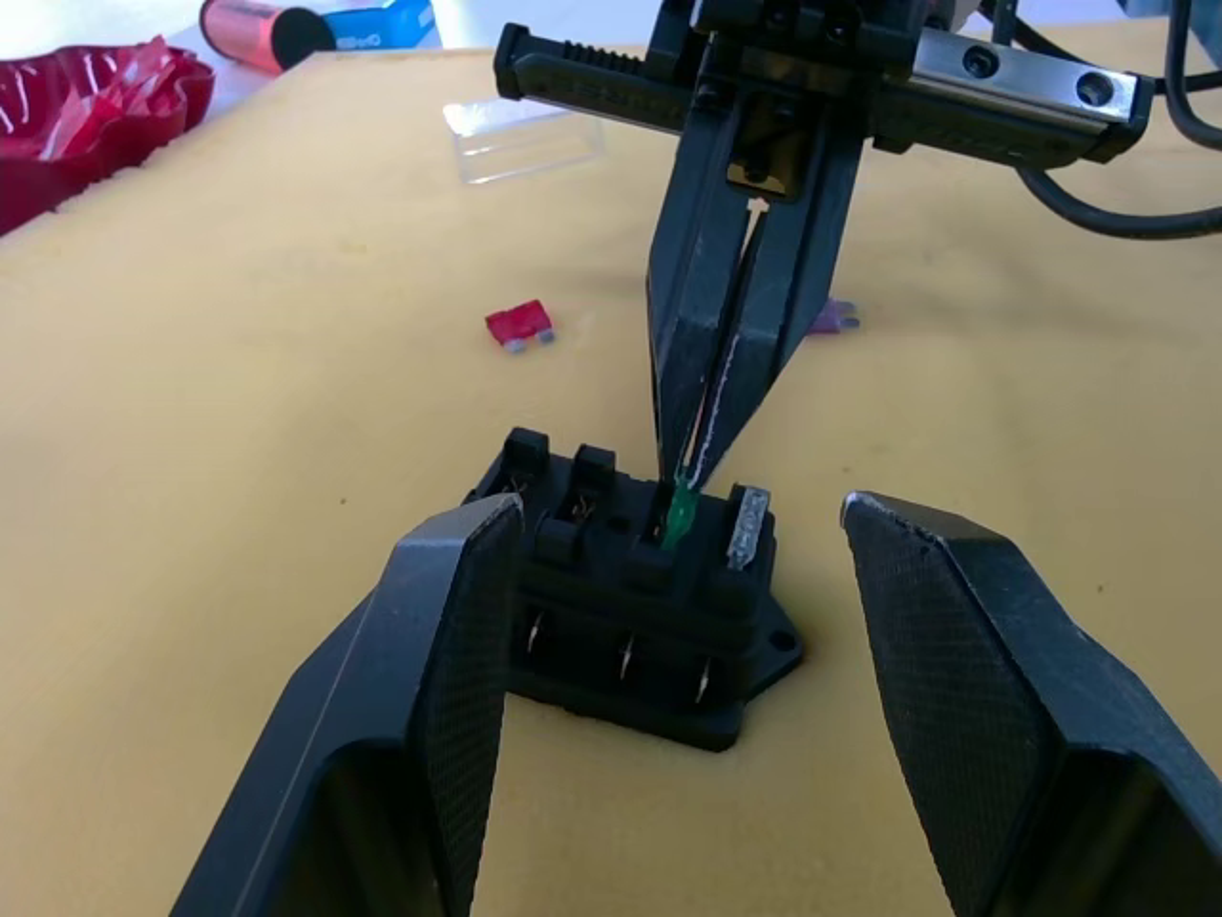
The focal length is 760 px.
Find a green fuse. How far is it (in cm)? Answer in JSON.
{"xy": [680, 516], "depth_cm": 13.9}
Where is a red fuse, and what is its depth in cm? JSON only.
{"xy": [524, 323], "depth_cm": 23.9}
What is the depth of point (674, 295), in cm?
14.1
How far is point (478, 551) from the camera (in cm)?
7.7
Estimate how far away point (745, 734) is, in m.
0.14
